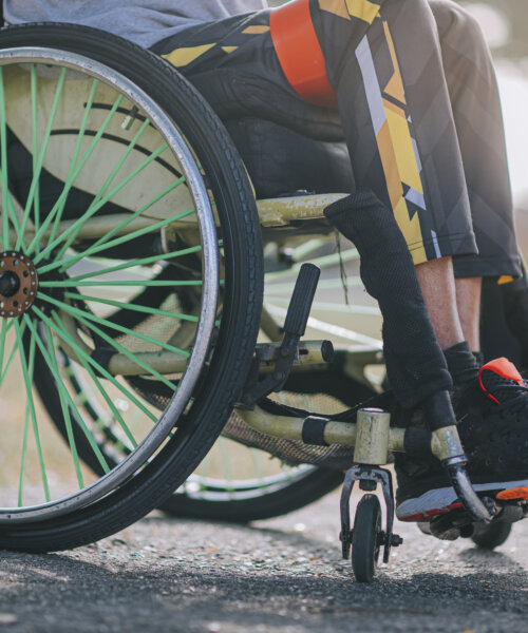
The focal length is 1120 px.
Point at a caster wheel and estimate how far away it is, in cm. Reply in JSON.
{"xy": [366, 538], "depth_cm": 122.5}
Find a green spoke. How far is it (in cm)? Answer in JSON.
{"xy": [35, 158], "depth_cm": 139.0}
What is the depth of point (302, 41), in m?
1.32
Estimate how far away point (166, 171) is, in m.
1.39
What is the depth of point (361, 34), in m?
1.28
